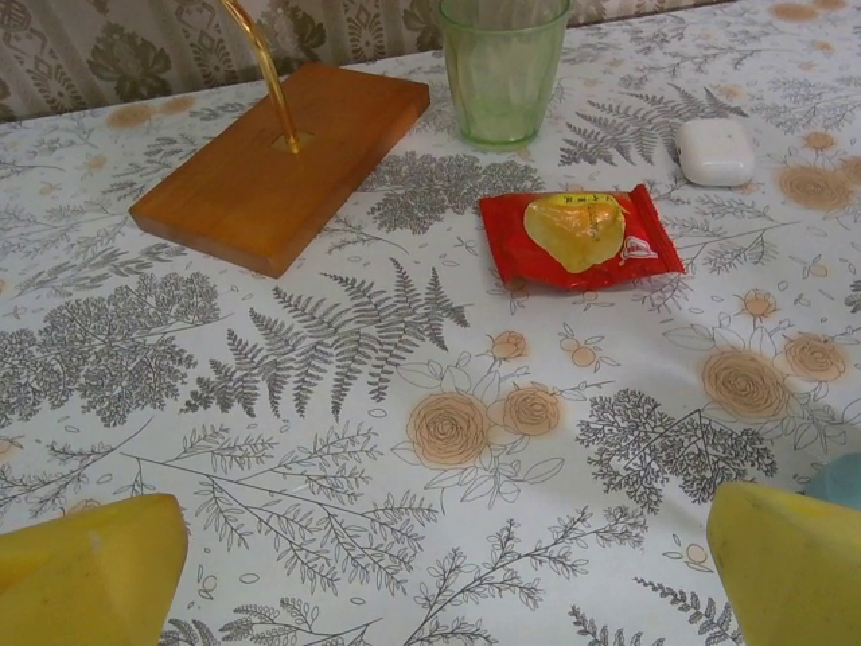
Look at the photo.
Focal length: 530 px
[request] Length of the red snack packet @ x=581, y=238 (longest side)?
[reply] 10.2 centimetres.
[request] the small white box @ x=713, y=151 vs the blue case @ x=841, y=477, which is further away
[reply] The small white box.
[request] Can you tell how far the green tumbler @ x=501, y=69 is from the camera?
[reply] 33.0 centimetres.
